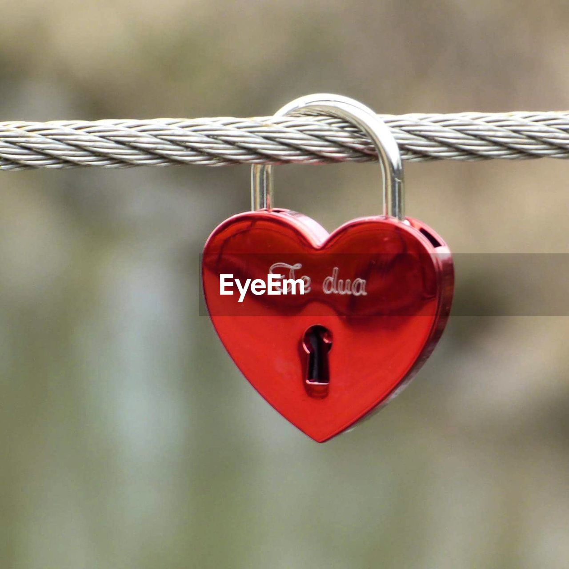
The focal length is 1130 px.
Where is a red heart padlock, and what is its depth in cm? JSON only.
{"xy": [327, 294], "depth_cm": 19.9}
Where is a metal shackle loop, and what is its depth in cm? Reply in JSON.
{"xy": [361, 123], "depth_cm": 19.3}
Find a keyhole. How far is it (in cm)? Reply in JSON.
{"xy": [317, 361], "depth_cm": 20.3}
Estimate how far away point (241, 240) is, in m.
0.203
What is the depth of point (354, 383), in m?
0.203
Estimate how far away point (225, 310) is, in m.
0.209
